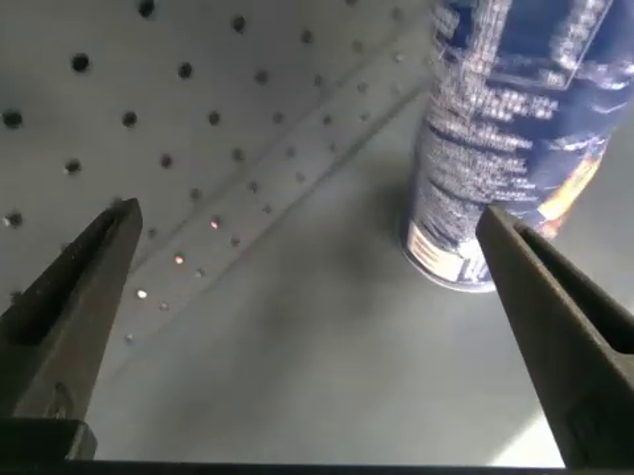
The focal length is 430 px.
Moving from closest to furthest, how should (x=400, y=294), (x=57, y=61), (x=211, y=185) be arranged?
(x=57, y=61)
(x=211, y=185)
(x=400, y=294)

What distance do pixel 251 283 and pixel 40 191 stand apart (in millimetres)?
120

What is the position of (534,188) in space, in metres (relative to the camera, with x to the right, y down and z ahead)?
(0.068, -0.015, 0.143)

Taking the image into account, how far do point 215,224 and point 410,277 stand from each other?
99 mm

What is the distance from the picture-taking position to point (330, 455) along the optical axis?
19.2 centimetres

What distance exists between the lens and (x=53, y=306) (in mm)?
82

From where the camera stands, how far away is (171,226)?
0.183 m

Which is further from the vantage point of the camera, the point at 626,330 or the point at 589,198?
the point at 589,198

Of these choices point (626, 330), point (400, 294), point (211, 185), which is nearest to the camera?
point (626, 330)

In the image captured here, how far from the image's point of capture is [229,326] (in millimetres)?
222

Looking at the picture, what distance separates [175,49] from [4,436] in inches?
4.66

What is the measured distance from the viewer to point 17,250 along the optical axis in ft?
0.449

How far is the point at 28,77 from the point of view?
0.356 feet

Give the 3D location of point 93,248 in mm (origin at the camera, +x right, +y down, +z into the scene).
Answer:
(-53, 3, 98)

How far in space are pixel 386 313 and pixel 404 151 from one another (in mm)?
93

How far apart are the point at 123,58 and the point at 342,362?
15.7 centimetres

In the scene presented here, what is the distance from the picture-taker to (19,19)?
10.0 cm

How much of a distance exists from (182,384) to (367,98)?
0.175 meters

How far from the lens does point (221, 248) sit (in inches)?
8.64

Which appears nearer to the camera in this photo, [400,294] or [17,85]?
[17,85]

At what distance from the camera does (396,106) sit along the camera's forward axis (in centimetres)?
25.3

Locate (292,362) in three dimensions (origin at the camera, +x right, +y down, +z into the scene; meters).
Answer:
(-0.012, 0.061, 0.211)

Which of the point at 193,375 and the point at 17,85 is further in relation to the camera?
the point at 193,375
